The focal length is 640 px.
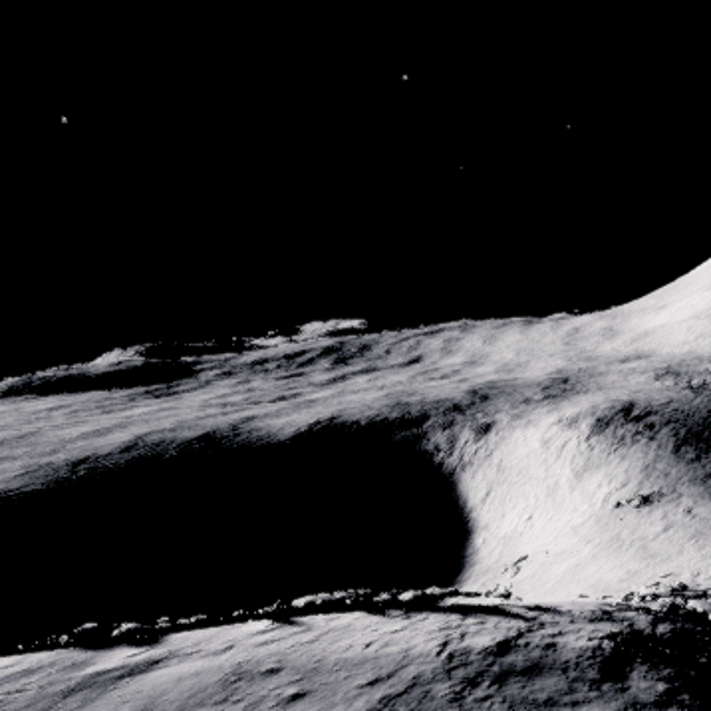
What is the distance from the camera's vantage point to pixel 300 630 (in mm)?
18327

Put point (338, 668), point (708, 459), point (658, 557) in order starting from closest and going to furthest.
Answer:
point (338, 668) → point (658, 557) → point (708, 459)

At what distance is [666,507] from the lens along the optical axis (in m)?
57.7

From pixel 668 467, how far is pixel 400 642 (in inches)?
2280

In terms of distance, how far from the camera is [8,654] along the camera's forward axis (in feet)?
189

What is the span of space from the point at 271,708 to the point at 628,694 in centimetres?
835

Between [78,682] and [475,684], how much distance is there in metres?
10.4

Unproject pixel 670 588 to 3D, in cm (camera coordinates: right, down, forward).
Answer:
(2011, 1501, 3691)

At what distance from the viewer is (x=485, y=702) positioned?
12951mm

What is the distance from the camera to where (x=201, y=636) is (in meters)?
19.0

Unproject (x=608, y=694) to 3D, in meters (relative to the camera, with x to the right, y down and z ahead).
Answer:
(5.96, 8.00, 13.34)

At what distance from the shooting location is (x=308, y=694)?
45.9 feet

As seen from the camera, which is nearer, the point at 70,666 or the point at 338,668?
the point at 338,668

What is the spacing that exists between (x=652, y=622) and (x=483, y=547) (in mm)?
54311

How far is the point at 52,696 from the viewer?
15.6 m

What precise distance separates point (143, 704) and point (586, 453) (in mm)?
67716

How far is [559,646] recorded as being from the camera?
15.8 m

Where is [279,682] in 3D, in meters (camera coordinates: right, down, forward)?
(-1.86, 8.10, 14.70)

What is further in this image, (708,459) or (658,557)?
(708,459)

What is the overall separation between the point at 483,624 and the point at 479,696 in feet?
14.7

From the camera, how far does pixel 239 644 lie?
57.5ft

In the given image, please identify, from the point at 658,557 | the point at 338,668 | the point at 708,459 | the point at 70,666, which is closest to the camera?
the point at 338,668

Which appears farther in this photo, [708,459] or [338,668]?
[708,459]
